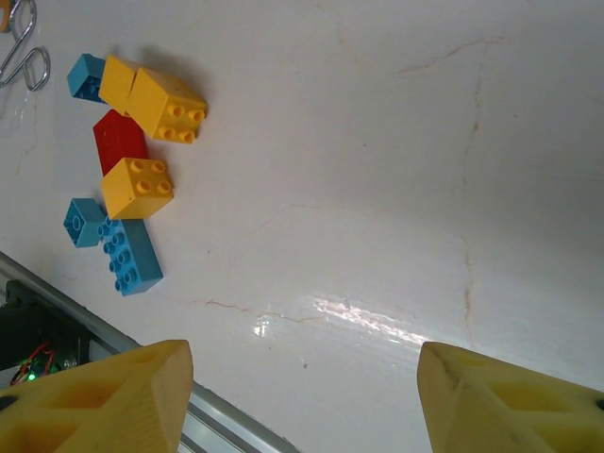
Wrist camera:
What's the camera depth reading for the spot at pixel (385, 370)?
(a) 331mm
(b) 186mm
Answer: b
What's the extra depth of the spot at pixel (176, 319) beyond the spot at pixel (598, 306)?
(a) 149mm
(b) 73mm
Answer: a
Is the spot at pixel (335, 203) less than 90mm out from the lens?
(a) Yes
(b) No
Answer: b
Is the spot at pixel (542, 246) farther from the camera than the spot at pixel (103, 344), or is it the other way around?
(a) the spot at pixel (542, 246)
(b) the spot at pixel (103, 344)
Answer: b
Tell me the distance between the camera and the spot at pixel (17, 379).
(a) 223mm
(b) 404mm
Answer: b
The spot at pixel (176, 319) and the spot at pixel (598, 306): distance?
(a) 438mm
(b) 257mm
Answer: b
